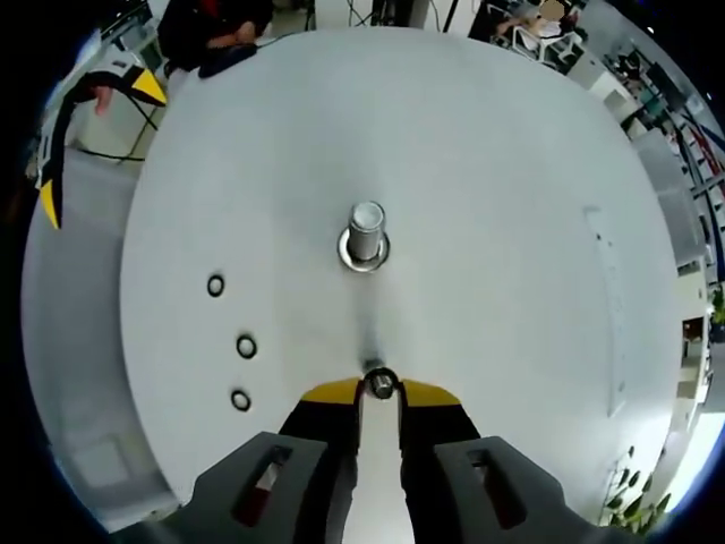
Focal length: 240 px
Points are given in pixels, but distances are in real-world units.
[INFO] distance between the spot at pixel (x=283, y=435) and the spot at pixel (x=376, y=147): 22.1 cm
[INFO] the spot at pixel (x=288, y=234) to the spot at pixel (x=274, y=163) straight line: 7.5 cm
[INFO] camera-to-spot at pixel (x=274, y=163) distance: 19.1 cm
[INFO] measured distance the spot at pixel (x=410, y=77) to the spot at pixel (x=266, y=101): 18.2 cm
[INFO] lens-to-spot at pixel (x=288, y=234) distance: 17.9 cm
